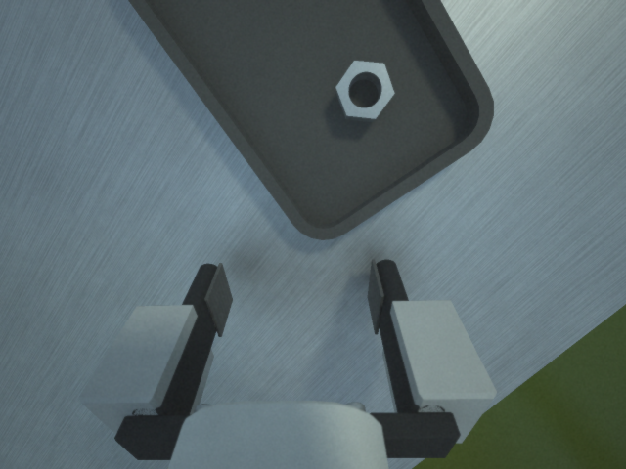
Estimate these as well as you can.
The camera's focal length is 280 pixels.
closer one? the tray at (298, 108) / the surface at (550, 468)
the tray at (298, 108)

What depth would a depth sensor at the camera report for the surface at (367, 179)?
125 mm

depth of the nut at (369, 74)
109 mm

